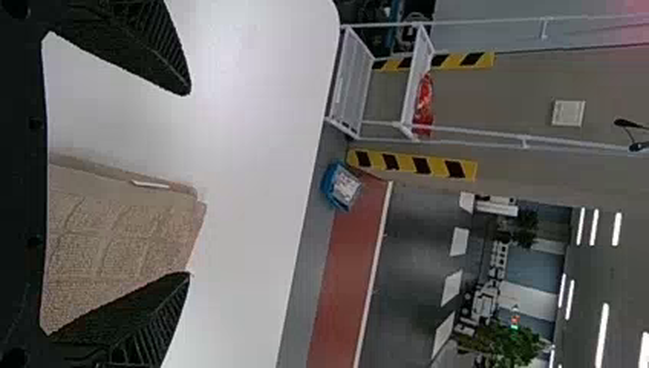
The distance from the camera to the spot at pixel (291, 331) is 1919 millimeters.
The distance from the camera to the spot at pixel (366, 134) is 2089 millimeters.
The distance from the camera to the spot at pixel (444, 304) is 6229 millimeters.
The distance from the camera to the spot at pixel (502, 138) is 1687 millimeters.
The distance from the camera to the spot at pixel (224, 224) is 321 millimeters.
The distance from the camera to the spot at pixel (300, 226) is 426 millimeters.
